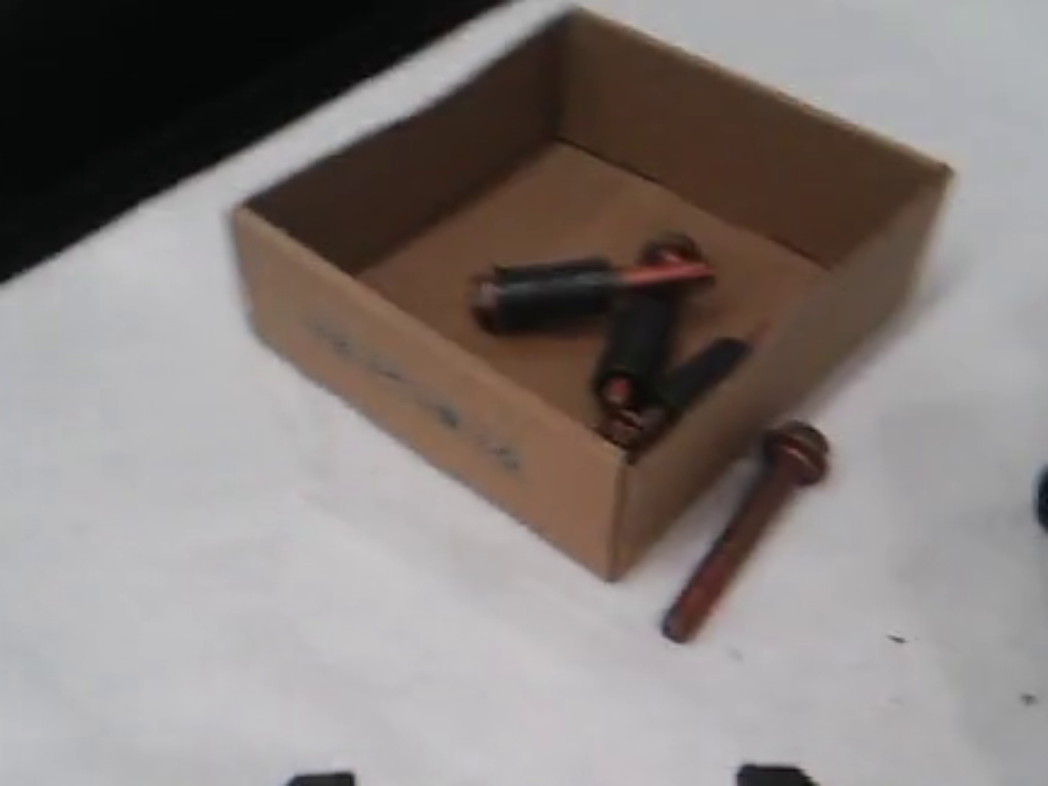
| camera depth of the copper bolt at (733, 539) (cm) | 31.8 |
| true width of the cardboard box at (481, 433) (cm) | 15.2 |
